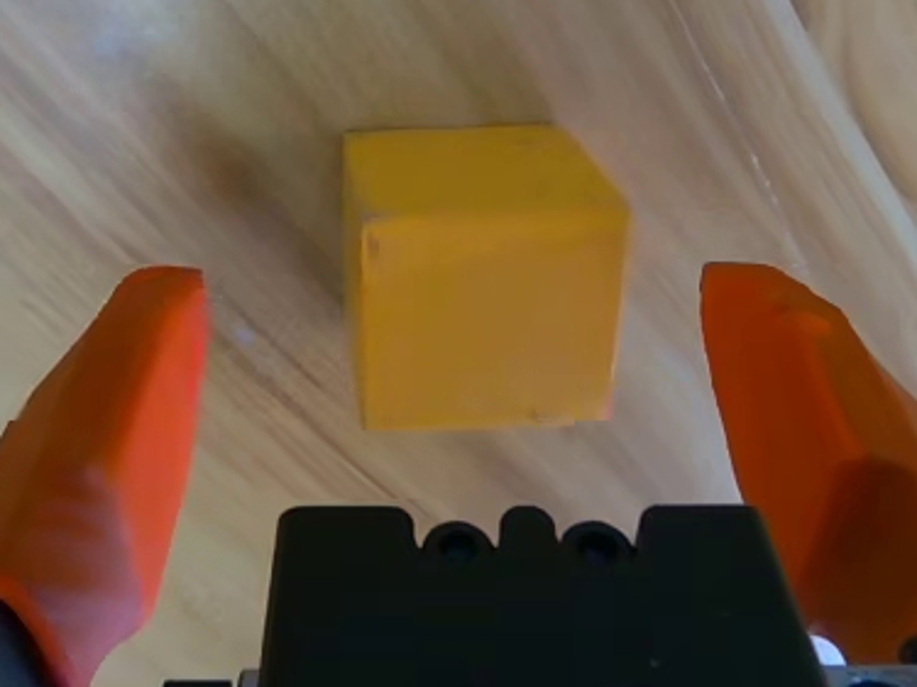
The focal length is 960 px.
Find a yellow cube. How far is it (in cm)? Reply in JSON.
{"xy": [485, 231], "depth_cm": 13.6}
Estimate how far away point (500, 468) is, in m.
0.21
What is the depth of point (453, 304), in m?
0.14
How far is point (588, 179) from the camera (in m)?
0.15
